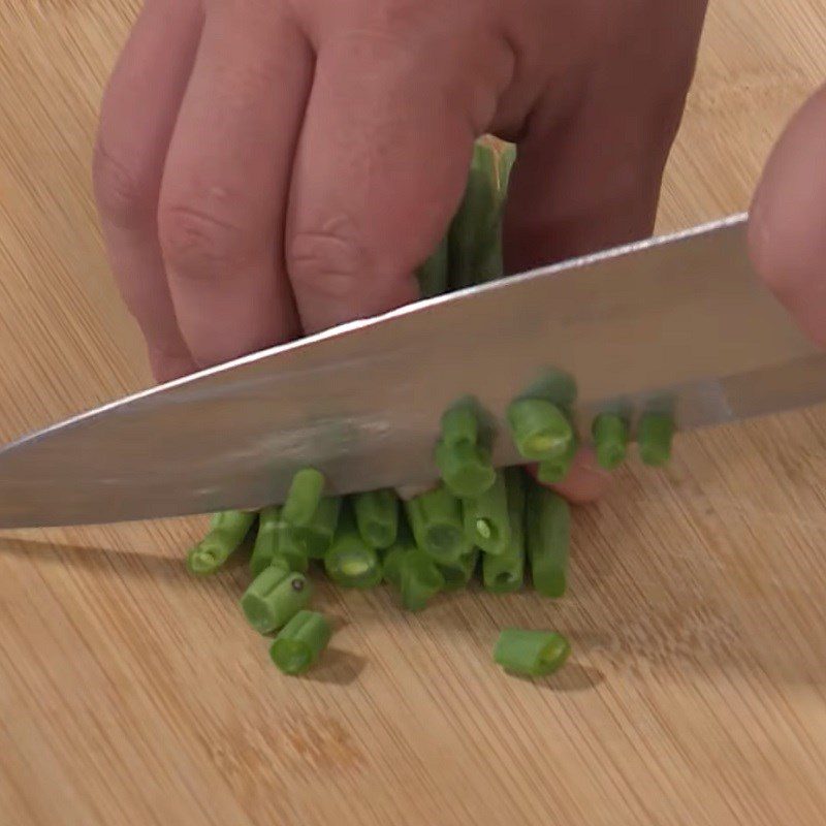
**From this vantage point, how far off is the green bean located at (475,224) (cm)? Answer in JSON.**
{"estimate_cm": 38.6}

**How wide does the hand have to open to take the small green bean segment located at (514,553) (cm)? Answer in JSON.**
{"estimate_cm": 0.8}

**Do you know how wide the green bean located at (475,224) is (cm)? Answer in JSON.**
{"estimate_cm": 0.8}

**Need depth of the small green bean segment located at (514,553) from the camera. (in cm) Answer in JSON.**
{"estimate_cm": 38.5}

